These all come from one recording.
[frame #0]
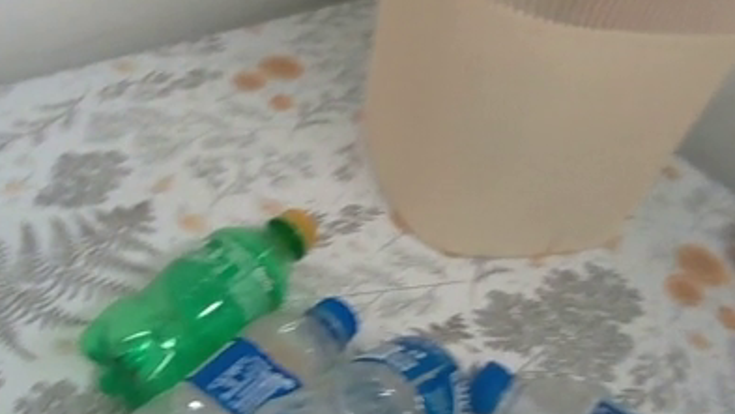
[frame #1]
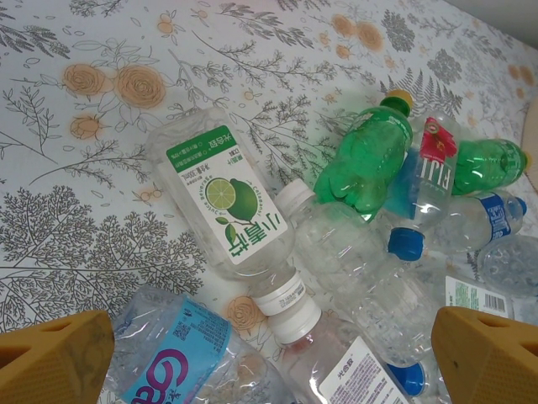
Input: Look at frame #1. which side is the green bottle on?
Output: right
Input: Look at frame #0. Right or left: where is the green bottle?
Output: left
